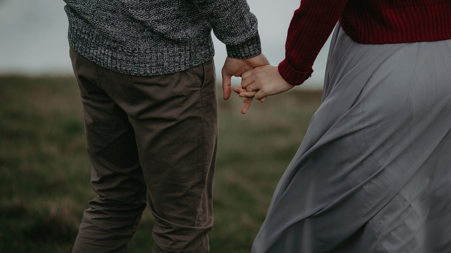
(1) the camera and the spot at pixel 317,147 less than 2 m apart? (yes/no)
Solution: Yes
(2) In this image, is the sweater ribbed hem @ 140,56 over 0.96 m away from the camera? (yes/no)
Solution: Yes
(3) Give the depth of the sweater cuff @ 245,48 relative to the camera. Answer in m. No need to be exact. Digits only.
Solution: 1.5
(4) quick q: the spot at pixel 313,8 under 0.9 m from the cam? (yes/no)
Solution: No
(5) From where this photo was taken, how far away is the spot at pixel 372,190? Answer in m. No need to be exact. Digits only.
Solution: 1.4
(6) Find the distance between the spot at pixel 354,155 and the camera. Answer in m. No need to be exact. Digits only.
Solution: 1.4
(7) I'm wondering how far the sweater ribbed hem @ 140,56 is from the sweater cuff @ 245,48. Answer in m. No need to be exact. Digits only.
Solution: 0.3
